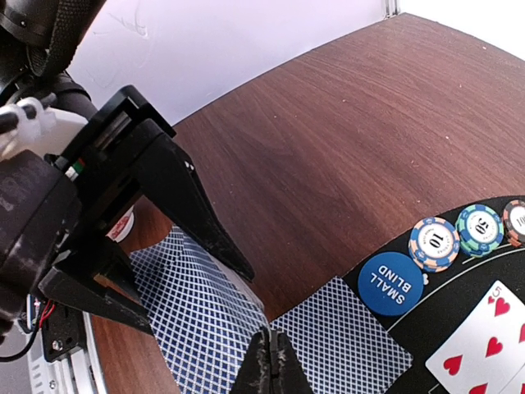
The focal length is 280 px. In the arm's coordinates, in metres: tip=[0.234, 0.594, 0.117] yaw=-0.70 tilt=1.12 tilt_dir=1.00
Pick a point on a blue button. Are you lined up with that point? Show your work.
Blue button: at (390, 278)
Where the gripper would land if it went straight down: (307, 362)
Offset right in the picture ≈ 0.064 m
Offset up in the picture ≈ 0.051 m
Picture right, in the arm's axes = (cos(yaw), sin(yaw)) = (cos(-0.70), sin(-0.70)) = (0.765, -0.644)
Picture up, in the arm's axes = (-sin(yaw), cos(yaw)) = (0.644, 0.765)
Move = offset right × picture right + offset up × picture up = 0.064 × (0.765, -0.644) + 0.051 × (0.644, 0.765) = (0.082, -0.002) m
Target = tip + move = (0.234, 0.594) + (0.082, -0.002) = (0.316, 0.592) m
Distance to move = √(0.082² + (-0.002)²) = 0.082 m
Lined up (within 0.02 m)? 0.082 ≥ 0.02, so no
